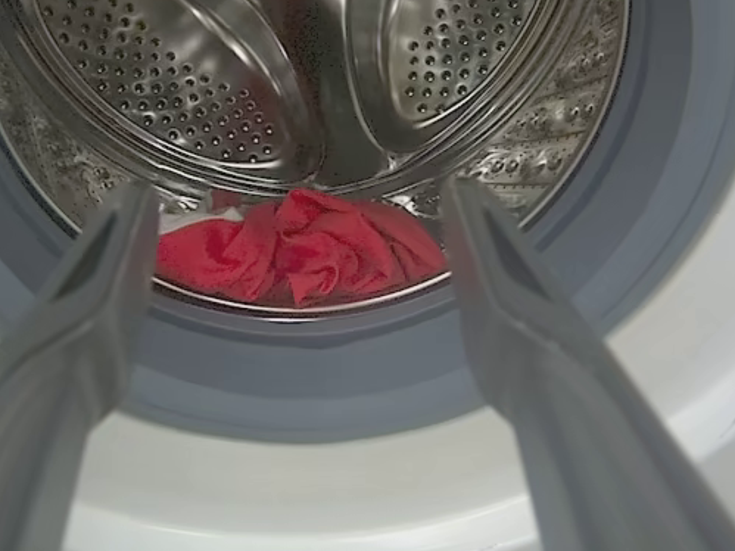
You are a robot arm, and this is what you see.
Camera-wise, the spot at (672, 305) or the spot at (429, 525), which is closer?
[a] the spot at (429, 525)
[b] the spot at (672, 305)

[b] the spot at (672, 305)

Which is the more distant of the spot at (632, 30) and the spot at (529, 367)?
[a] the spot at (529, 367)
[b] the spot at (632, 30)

[b] the spot at (632, 30)

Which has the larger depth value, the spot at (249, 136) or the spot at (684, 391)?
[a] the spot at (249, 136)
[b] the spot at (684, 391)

[a] the spot at (249, 136)

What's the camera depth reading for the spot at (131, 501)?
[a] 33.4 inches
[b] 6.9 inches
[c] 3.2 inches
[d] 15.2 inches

[d] 15.2 inches

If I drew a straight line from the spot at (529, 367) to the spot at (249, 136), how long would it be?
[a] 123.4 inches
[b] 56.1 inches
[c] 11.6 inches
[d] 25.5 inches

[d] 25.5 inches

